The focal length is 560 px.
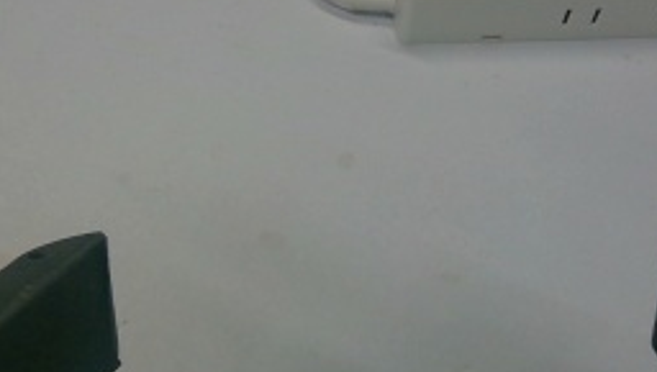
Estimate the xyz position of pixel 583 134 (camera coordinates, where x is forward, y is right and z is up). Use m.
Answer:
(0.214, 0.098, 0.019)

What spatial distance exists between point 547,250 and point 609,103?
0.260ft

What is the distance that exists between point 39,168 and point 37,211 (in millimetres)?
20

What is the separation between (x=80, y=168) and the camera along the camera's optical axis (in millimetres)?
203

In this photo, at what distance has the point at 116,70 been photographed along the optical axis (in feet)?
0.78

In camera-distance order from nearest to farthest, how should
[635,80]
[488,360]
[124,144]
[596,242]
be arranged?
[488,360], [596,242], [124,144], [635,80]

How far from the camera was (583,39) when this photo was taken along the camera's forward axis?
0.25m

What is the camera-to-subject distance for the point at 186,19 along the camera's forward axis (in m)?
0.26

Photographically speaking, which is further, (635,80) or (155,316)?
(635,80)

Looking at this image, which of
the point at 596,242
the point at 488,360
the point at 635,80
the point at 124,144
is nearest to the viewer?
the point at 488,360

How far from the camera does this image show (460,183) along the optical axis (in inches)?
7.82

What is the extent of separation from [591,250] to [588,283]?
0.01m

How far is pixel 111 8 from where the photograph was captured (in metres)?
0.26

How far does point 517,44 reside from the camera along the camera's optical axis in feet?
0.81

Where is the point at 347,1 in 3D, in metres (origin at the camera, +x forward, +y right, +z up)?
(0.254, 0.009, 0.082)

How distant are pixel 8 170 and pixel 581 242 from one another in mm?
202

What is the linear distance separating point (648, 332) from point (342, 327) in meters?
0.09

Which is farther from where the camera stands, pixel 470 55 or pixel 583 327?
pixel 470 55

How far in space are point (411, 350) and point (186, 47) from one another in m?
0.16

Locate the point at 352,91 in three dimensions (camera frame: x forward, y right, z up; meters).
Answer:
(0.228, 0.010, 0.038)

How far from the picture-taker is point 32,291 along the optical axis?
0.229 ft

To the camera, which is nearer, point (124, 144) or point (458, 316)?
point (458, 316)

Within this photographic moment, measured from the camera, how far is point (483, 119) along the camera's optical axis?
0.716 feet
